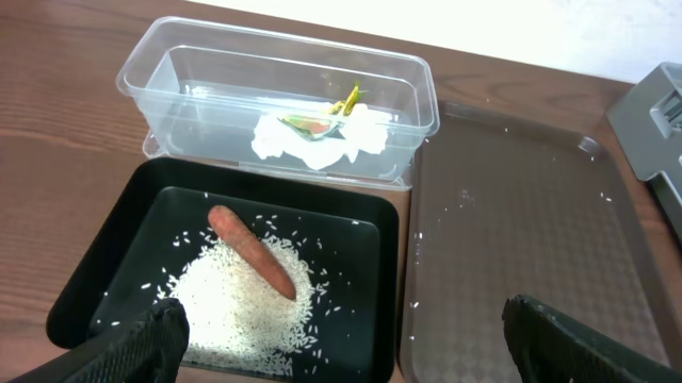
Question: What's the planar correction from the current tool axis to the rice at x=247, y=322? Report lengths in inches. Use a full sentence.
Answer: The alignment correction needed for the rice at x=247, y=322 in the end effector's frame is 3.4 inches to the left and 6.8 inches down.

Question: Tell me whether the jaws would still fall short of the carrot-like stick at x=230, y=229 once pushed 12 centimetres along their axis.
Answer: yes

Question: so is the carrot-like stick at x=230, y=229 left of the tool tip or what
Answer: yes

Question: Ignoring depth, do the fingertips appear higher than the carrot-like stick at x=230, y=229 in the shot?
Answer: No.

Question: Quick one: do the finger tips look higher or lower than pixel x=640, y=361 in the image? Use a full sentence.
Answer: In the image, the finger tips appear higher than pixel x=640, y=361.

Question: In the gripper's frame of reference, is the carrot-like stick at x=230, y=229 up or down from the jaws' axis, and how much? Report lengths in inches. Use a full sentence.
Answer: In the gripper's frame, the vertical correction needed to align with the carrot-like stick at x=230, y=229 is 4.2 inches down.

